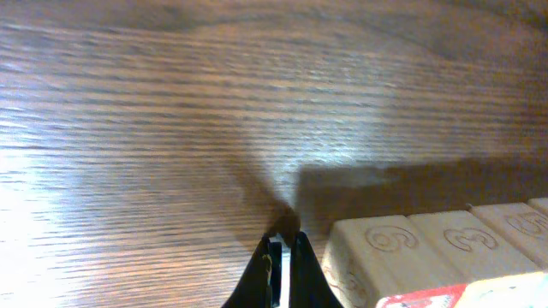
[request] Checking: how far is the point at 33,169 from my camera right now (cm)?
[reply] 6.7
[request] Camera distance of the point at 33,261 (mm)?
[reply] 79
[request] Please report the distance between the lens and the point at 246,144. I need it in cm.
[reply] 7.6
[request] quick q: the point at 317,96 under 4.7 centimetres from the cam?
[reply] nope
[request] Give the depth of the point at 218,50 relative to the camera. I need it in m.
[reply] 0.063
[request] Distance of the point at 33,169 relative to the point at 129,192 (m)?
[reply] 0.022
